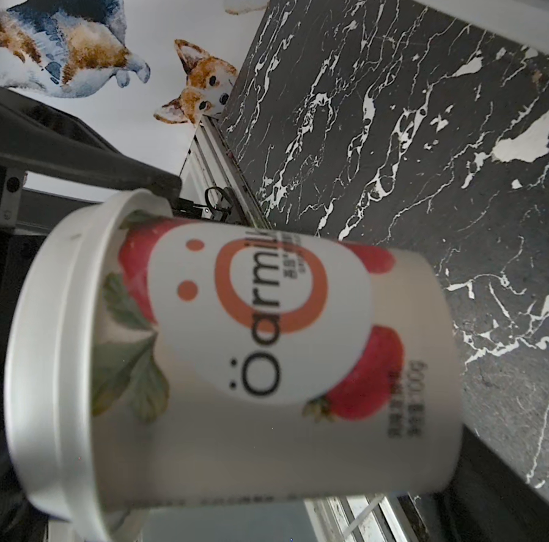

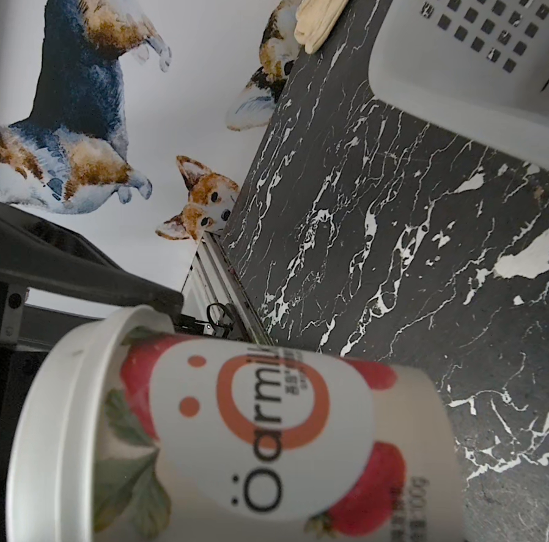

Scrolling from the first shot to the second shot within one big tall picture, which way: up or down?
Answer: up
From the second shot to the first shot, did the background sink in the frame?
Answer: no
